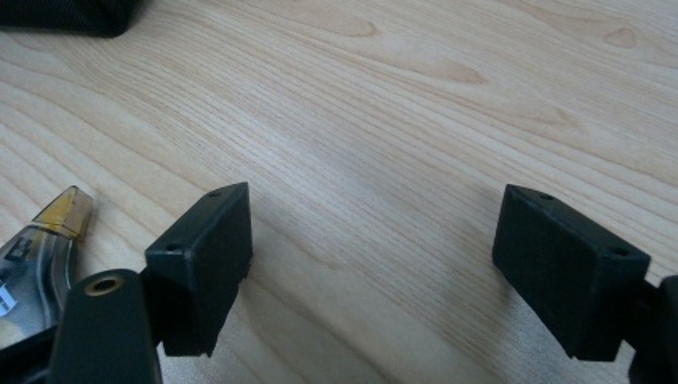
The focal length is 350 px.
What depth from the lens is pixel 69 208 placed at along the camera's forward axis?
99 mm

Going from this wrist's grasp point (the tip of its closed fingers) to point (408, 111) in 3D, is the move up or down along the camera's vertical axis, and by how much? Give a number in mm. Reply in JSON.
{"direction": "up", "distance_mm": 36}

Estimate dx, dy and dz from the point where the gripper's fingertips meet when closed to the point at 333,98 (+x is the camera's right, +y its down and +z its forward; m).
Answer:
(-0.011, -0.042, 0.020)

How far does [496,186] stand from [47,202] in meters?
0.15

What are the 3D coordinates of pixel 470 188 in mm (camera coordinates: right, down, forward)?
(43, -1, 113)

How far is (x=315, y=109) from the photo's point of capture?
0.13 meters

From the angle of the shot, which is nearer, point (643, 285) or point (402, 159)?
point (643, 285)

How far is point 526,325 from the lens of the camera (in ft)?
0.30

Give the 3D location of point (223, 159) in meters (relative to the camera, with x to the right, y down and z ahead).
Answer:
(-0.040, -0.011, 0.119)

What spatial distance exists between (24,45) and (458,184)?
18.7 cm

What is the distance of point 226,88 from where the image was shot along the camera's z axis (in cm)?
13.5

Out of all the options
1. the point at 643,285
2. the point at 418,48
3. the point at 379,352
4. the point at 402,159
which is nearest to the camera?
the point at 643,285

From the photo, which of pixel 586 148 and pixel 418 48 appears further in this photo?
pixel 418 48

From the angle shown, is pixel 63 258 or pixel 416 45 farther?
pixel 416 45

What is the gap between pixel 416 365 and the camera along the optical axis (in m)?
0.09

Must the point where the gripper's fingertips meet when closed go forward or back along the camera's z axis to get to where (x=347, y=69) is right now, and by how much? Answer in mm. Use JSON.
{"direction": "forward", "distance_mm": 27}

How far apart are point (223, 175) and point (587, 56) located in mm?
153

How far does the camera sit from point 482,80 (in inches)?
5.37

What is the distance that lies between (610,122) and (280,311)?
0.13 m

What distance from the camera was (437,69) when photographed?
0.457ft

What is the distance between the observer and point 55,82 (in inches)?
5.43

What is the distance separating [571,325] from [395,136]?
0.253ft

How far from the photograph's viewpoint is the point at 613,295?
0.06 m

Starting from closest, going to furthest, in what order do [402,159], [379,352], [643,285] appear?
1. [643,285]
2. [379,352]
3. [402,159]

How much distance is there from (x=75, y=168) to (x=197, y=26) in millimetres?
79

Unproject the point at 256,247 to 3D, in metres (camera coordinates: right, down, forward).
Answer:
(-0.025, 0.017, 0.104)

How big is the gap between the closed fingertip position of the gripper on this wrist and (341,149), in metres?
0.02
